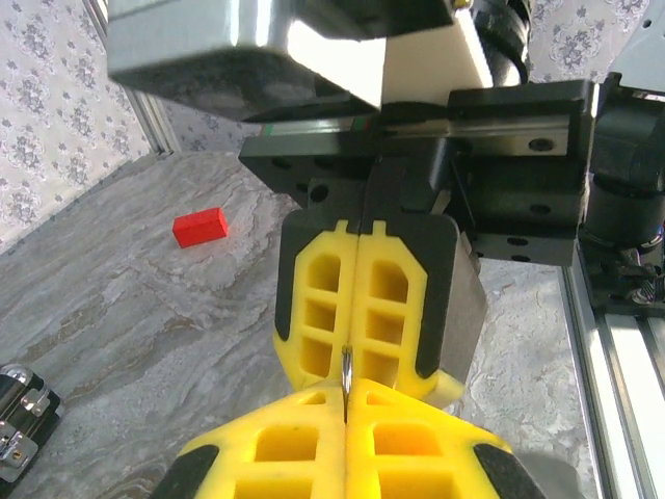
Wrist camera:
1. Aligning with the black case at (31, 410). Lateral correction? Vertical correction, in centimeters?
left: 23.1 cm / down: 16.5 cm
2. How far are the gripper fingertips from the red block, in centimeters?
44.9 cm
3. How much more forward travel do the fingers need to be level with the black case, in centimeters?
14.8 cm
